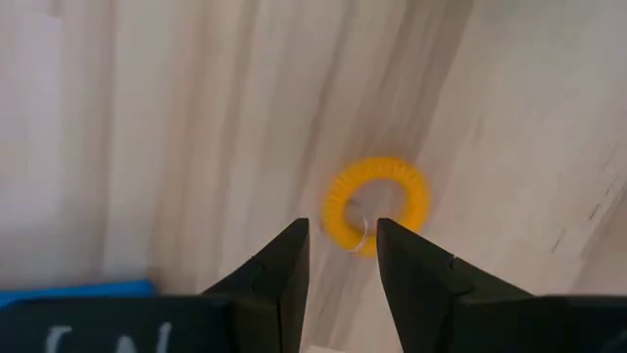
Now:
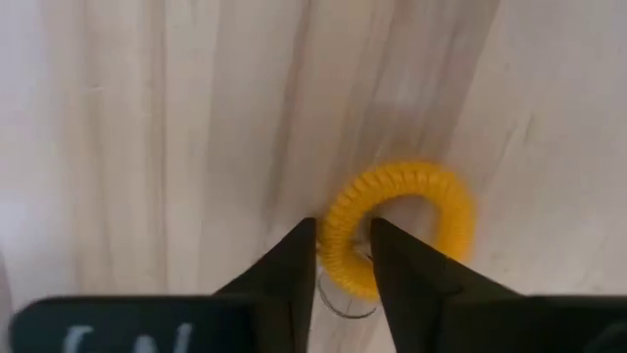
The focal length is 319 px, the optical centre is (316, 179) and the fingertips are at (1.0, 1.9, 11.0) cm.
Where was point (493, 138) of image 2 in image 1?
[453, 137]
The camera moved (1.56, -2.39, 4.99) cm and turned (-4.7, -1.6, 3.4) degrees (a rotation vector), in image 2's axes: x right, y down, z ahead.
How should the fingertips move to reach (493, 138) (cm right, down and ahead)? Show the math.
In image 1: (453, 137)
Lens distortion: small
Without the rotation = (453, 137) rotated by (4.7, 1.6, -3.4) degrees = (462, 101)
Disparity in y = 101 − 138 = -37 px
Pixels from centre = 101 − 179 = -78 px
Depth = (focal length × move down − pixels from centre × move ahead) / disparity = (319 × (-2.39) − (-78) × 4.99) / (-37) = (-762.41 − (-389.22)) / (-37) = -373.19 / (-37) = 10.1 cm
Right of the camera = (x − centre x) × depth / focal length = (493 − 316) × 10.1 / 319 = 5.6 cm
Down from the camera = (y − centre y) × depth / focal length = (138 − 179) × 10.1 / 319 = -1.3 cm
Offset = (right, down, depth) − fingertips = (5.6, -1.3, 10.1) − (1.0, 1.9, 11.0) = (4.6, -3.2, -0.9) cm
Is that point where the fingertips would close? no
